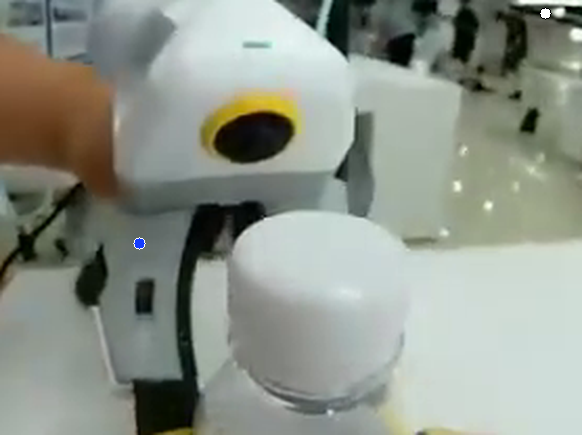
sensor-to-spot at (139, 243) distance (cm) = 13.9
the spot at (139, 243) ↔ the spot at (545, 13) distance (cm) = 565.1
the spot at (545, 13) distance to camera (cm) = 423.7
